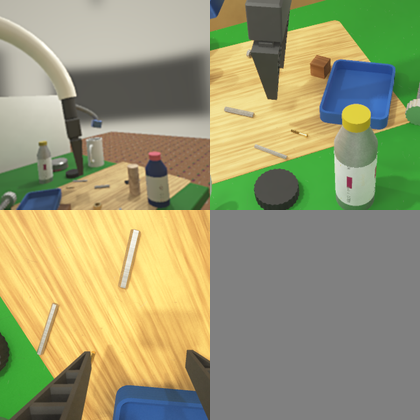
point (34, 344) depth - 0.204 m
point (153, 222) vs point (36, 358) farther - Point (36, 358)
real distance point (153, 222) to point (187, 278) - 0.057 m
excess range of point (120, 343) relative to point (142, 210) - 0.030 m
